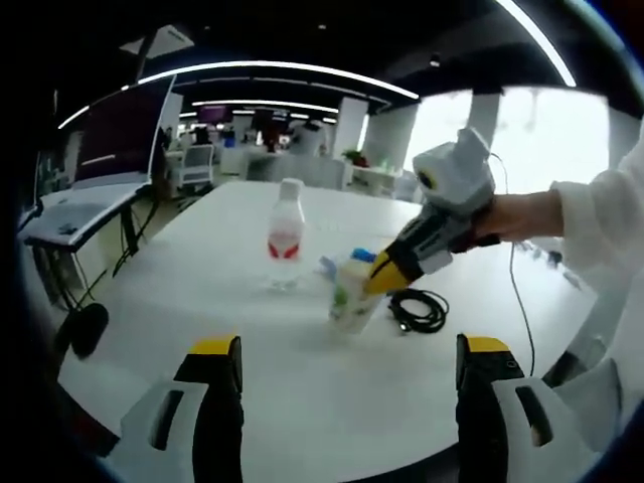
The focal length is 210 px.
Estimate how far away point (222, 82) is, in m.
3.391
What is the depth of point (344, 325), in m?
0.263
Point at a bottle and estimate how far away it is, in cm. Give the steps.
Pixel: (287, 216)
Edge pixels: (269, 232), (301, 236)
Apparent size = √((301 - 269)² + (236 - 232)²) = 32 px
True size ≈ 4.7 cm
Distance = focal length · true size / apparent size = 210 · 4.7 / 32 = 30.8 cm
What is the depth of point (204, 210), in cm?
57.9
